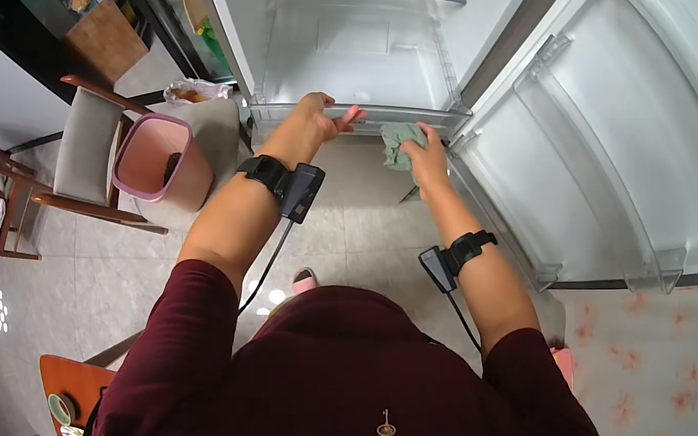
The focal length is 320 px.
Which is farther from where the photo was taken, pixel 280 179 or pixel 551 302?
pixel 551 302

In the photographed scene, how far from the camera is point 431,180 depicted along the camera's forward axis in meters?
0.46

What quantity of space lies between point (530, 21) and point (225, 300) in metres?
0.52

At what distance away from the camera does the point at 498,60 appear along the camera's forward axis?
0.44 m

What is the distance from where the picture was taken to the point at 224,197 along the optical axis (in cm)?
34.4

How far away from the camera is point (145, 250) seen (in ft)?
4.61

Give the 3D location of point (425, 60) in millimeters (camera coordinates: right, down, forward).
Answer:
(201, -407, 733)

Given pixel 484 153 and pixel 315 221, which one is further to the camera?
pixel 315 221

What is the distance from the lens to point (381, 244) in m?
1.48

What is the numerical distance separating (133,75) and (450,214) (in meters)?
2.08

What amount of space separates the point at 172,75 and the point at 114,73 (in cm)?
41.1

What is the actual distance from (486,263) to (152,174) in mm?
1004

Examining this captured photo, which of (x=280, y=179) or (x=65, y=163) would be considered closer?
(x=280, y=179)

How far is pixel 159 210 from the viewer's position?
988 mm

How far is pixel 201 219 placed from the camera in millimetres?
337

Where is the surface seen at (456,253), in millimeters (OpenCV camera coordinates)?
(152, 51, 429)

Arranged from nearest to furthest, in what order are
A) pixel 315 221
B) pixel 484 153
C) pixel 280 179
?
pixel 280 179 → pixel 484 153 → pixel 315 221

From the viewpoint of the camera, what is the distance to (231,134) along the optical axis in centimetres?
103.1

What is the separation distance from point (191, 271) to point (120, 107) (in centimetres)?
95.9

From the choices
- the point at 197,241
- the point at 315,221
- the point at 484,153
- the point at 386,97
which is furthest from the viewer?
the point at 315,221

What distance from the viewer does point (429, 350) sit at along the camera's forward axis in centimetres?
34.5

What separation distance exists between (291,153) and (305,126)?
0.05 meters

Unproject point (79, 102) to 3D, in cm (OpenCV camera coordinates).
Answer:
(-84.8, -35.6, 67.7)
